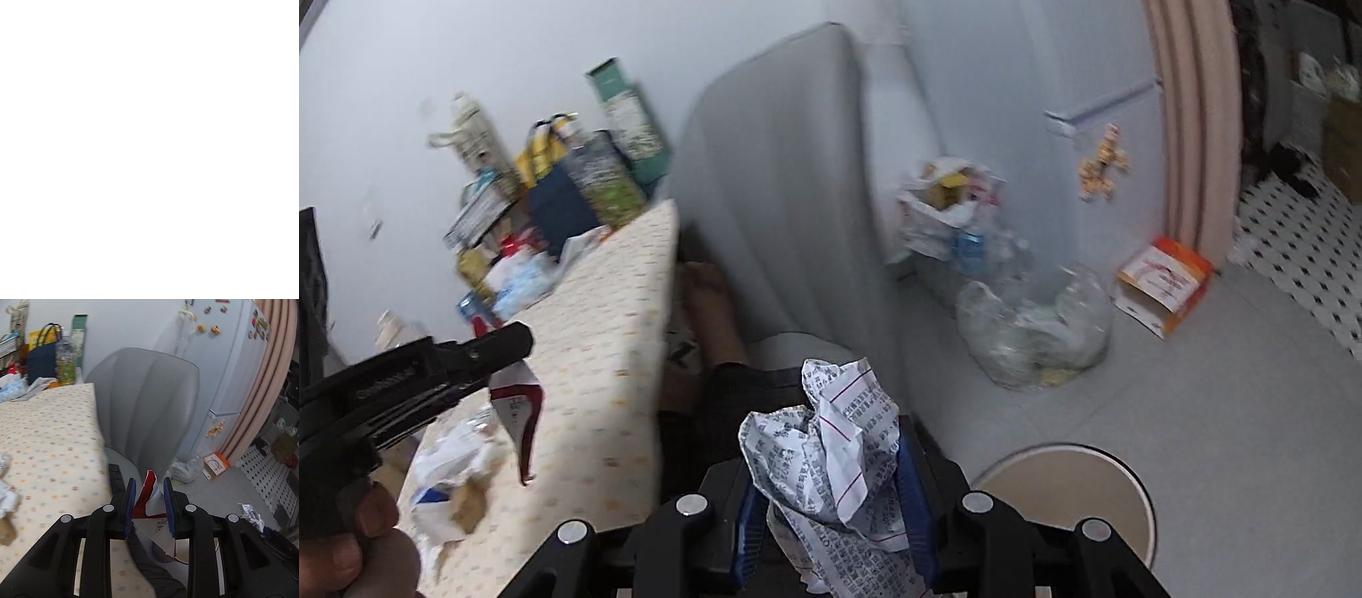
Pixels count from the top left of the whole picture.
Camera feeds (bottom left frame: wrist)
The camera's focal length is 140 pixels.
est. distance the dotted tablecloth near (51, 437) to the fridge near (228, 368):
89 cm
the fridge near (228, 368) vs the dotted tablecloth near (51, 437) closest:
the dotted tablecloth
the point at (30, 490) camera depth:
16 cm
